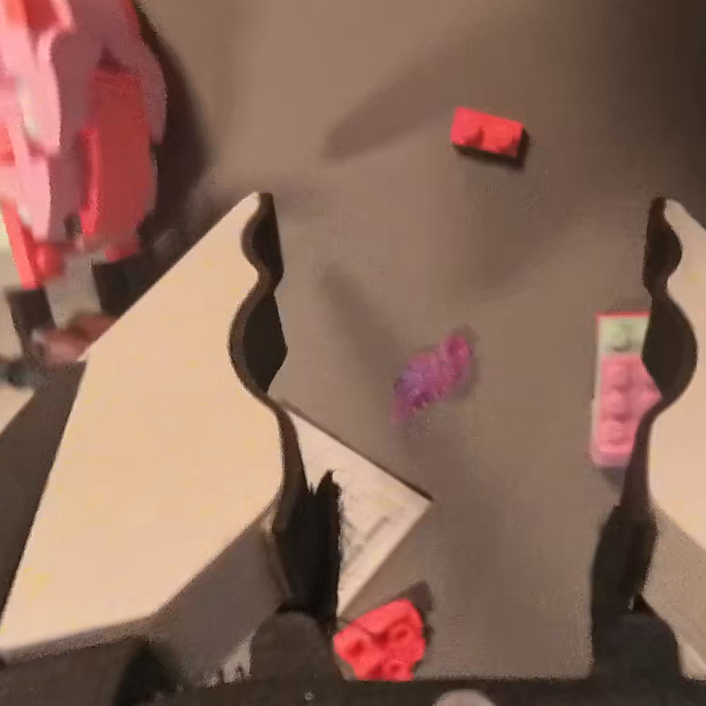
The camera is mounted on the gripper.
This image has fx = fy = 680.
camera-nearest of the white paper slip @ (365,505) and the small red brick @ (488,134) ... the small red brick
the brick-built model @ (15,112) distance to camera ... 0.140 m
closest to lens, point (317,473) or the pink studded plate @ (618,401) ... the pink studded plate @ (618,401)
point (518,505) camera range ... 0.189 m
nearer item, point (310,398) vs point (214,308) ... point (214,308)
